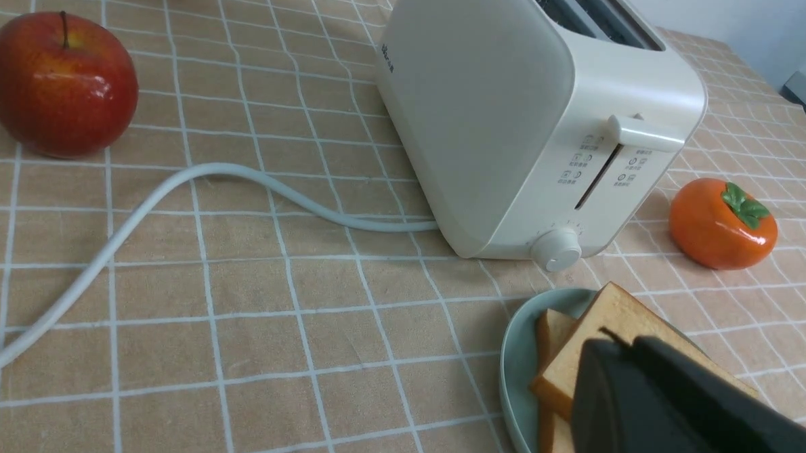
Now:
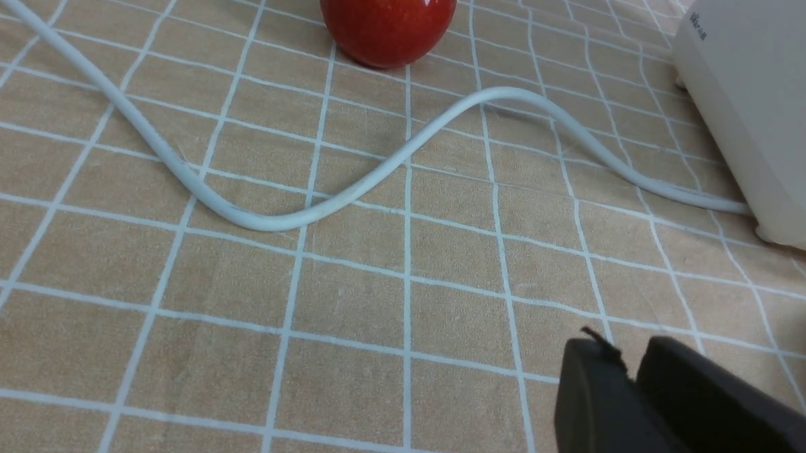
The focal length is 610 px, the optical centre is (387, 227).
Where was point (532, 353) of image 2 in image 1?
[244, 432]
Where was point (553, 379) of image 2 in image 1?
[264, 451]
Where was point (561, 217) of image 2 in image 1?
[274, 279]
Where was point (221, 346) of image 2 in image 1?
out of view
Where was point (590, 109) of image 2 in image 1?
[303, 152]
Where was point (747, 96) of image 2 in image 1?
[424, 133]
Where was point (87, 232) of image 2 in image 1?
out of view
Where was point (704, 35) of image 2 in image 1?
[392, 68]
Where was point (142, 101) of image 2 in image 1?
out of view
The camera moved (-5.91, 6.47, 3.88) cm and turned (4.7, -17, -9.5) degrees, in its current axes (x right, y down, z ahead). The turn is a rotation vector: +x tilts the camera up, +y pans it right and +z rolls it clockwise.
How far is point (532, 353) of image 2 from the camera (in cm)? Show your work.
In image 1: (244, 432)
Lens distortion: small
With the camera's turn undone = (244, 432) rotated by (-4.7, 17, 9.5) degrees = (390, 470)
Shift in x = 390 - 532 = -142 px
Pixels from centre = 390 - 387 = 3 px
Depth = (focal length * move right - pixels from centre * move ahead) / shift = (610 * (-5.91) - 3 * 3.88) / (-142) = (-3605.1 - 11.64) / (-142) = -3616.74 / (-142) = 25.5 cm
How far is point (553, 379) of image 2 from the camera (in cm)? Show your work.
In image 1: (264, 451)
Lens distortion: small
With the camera's turn undone = (264, 451) rotated by (-4.7, 17, 9.5) degrees = (405, 495)
Shift in x = 405 - 553 = -148 px
Pixels from centre = 405 - 387 = 18 px
Depth = (focal length * move right - pixels from centre * move ahead) / shift = (610 * (-5.91) - 18 * 3.88) / (-148) = (-3605.1 - 69.84) / (-148) = -3674.94 / (-148) = 24.8 cm
